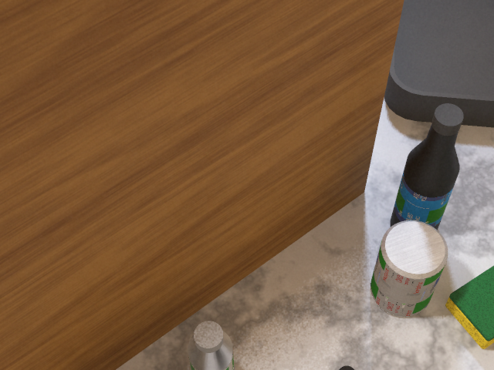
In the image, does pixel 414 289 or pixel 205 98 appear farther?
pixel 414 289

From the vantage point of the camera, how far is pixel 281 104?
2.534 feet

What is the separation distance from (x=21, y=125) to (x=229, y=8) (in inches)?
7.02

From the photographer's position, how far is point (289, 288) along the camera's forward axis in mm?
1004

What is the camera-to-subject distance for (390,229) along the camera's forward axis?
3.030 feet

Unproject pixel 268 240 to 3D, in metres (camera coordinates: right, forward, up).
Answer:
(0.025, 0.979, -0.066)

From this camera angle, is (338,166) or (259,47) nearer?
(259,47)

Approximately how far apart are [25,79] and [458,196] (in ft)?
2.265

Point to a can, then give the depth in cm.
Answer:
(408,267), 89.5 cm

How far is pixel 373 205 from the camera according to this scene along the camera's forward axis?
3.501ft

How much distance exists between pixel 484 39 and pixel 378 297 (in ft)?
1.538

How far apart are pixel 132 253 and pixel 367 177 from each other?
415mm

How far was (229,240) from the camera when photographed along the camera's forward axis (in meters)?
0.907

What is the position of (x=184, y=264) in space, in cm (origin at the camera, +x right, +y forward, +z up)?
(-6.7, 87.6, -8.5)

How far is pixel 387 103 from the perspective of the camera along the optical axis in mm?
1155

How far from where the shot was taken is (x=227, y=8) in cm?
61.7

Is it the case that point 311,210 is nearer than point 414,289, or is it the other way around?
point 414,289

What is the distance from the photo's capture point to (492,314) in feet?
3.115
